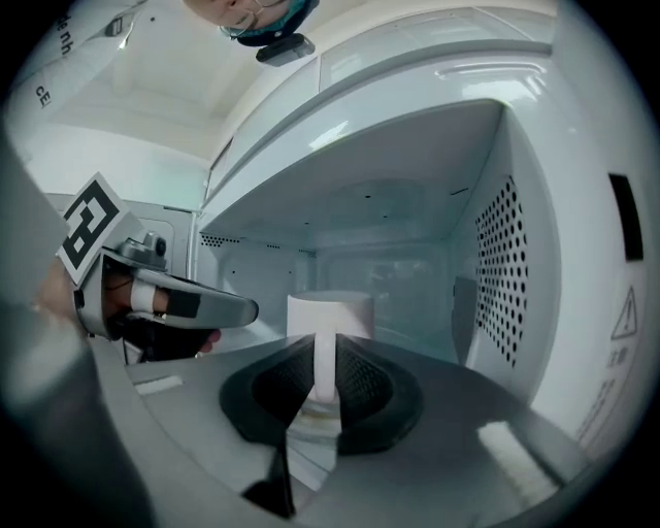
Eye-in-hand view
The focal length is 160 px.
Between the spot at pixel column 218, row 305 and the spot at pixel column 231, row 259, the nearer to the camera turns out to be the spot at pixel column 218, row 305.
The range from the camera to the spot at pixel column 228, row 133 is 1.397 m.
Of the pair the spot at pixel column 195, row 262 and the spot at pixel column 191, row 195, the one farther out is the spot at pixel column 191, row 195.
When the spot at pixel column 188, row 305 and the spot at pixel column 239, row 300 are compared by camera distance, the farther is the spot at pixel column 239, row 300.
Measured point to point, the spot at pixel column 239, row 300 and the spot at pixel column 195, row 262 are 0.139 m apart.
